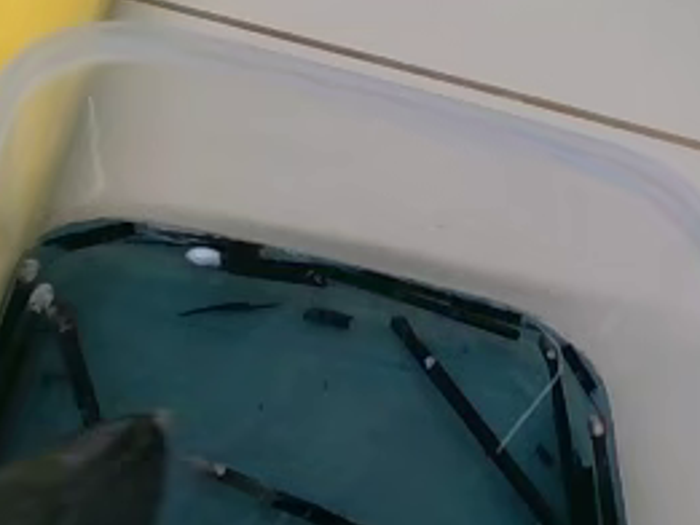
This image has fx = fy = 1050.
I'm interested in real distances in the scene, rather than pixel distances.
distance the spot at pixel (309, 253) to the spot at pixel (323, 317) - 23 mm.
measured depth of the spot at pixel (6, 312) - 183 mm.
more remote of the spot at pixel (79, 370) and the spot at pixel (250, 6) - The spot at pixel (250, 6).
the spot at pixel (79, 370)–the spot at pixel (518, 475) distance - 85 mm.
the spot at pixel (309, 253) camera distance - 227 mm.
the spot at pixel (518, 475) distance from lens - 202 mm.
